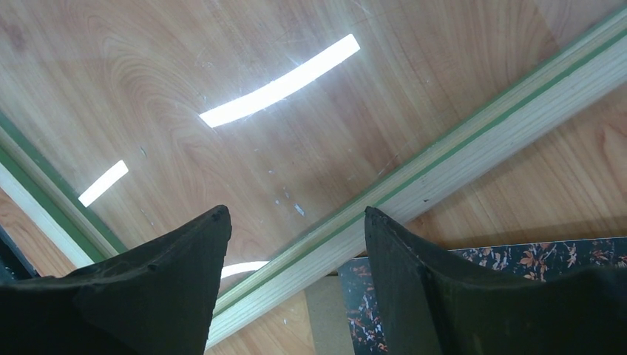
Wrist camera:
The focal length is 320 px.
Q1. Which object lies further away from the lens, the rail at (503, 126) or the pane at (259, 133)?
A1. the pane

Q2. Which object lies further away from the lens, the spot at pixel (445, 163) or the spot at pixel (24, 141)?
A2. the spot at pixel (24, 141)

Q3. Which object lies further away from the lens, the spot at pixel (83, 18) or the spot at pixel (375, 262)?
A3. the spot at pixel (83, 18)

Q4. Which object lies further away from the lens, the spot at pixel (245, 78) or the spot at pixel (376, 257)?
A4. the spot at pixel (245, 78)

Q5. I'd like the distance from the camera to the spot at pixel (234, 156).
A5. around 18 cm

